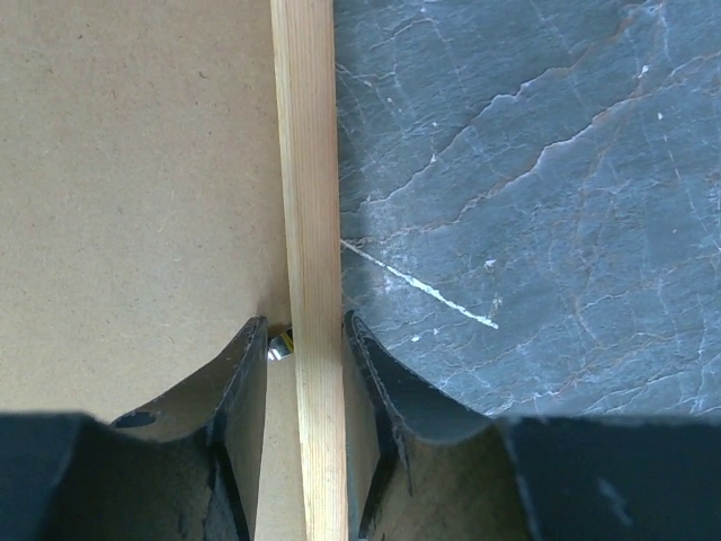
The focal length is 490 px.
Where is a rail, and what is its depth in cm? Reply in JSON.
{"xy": [309, 168], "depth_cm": 14.0}
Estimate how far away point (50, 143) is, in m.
0.145
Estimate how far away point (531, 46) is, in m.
0.136
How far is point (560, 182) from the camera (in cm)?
14.9
